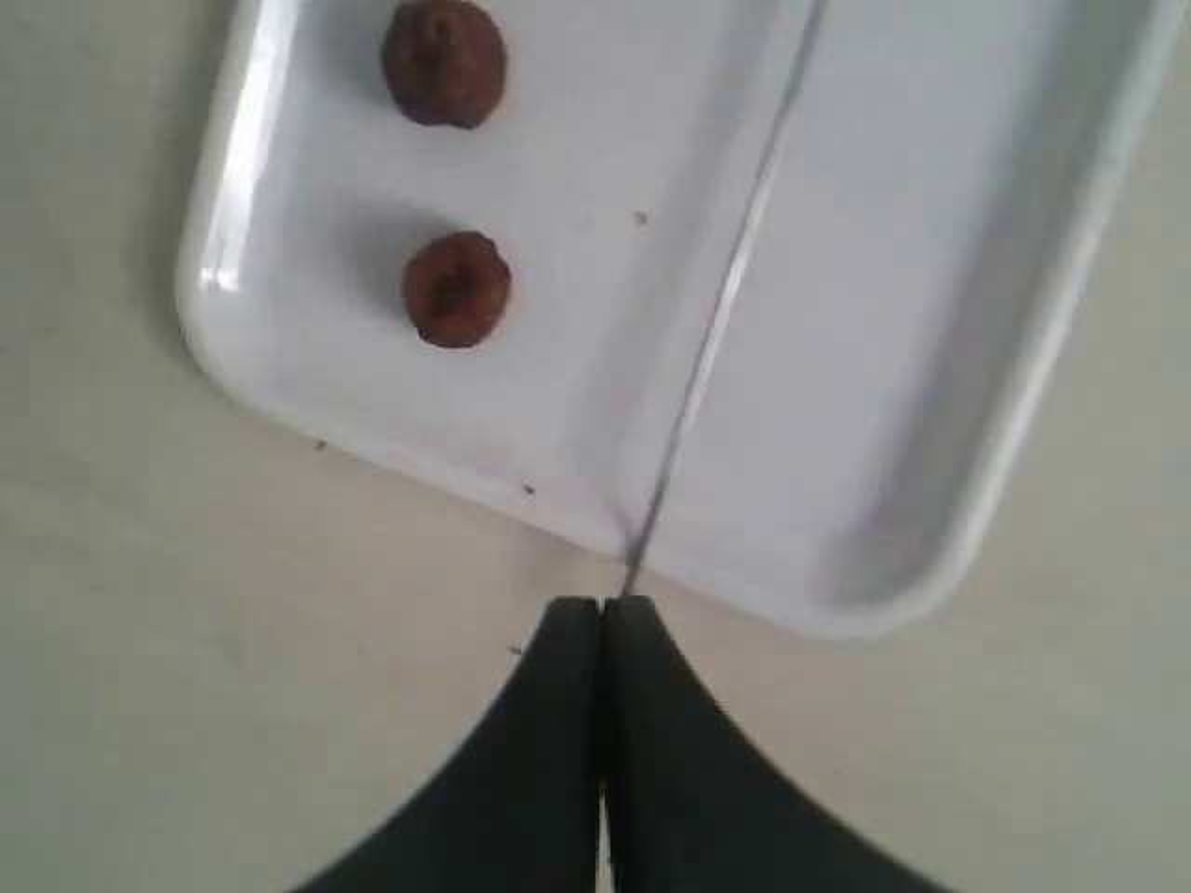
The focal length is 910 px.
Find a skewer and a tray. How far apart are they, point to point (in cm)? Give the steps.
Skewer: at (717, 317), depth ≈ 21.5 cm
Tray: at (894, 279), depth ≈ 20.7 cm
Offset in the image plane ≈ 3.9 cm
Depth offset = 21.5 - 20.7 = 0.8 cm
Straight-line distance = √(offset in the image plane² + depth offset²) = √(3.9² + 0.8²) = 4.0 cm
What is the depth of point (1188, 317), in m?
0.197
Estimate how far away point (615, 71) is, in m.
0.215
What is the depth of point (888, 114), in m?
0.204
